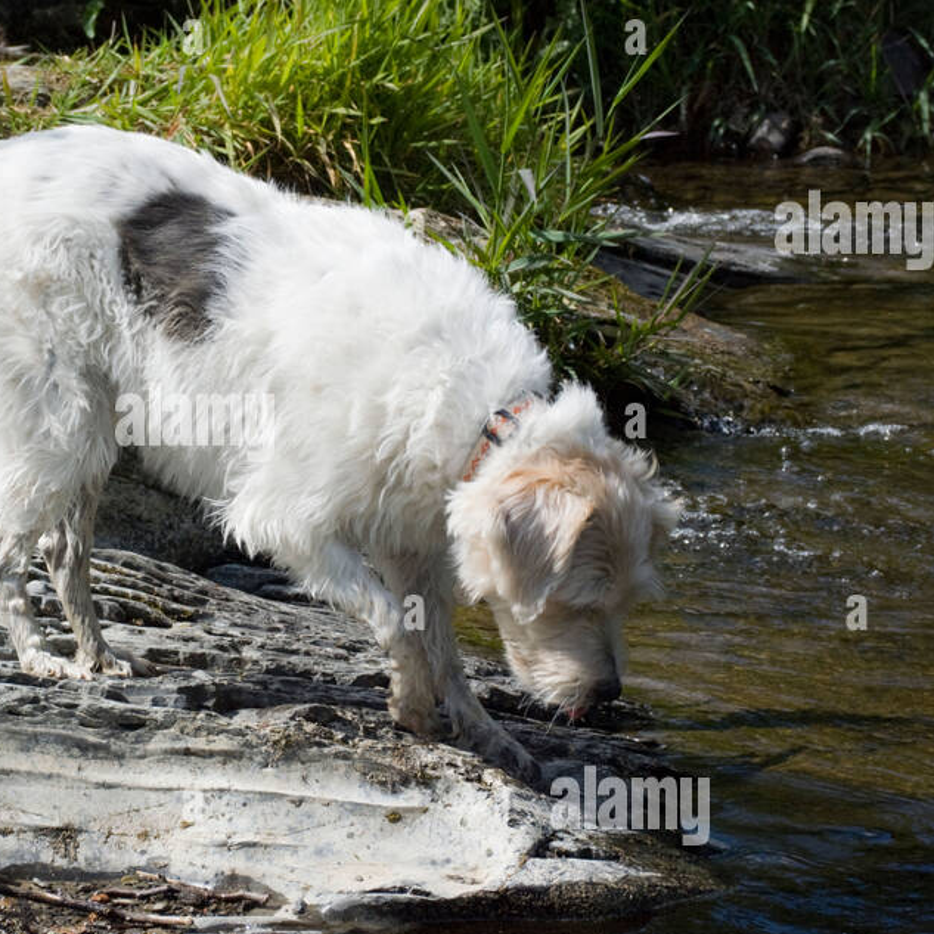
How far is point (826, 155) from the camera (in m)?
11.023
